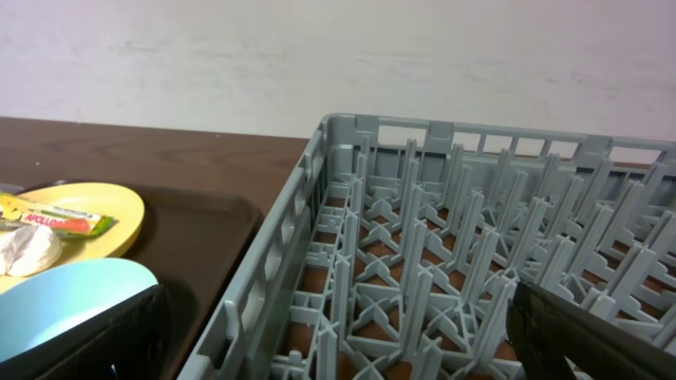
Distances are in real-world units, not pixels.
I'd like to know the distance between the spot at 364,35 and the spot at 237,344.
462 mm
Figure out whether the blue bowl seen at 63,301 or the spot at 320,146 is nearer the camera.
The blue bowl seen at 63,301
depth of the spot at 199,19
527 mm
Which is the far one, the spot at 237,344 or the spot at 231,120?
The spot at 231,120
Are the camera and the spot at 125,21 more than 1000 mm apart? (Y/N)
N
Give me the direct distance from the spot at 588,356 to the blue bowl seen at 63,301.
329 mm
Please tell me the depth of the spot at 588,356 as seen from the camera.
67 mm
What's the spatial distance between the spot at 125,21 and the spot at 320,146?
411 mm
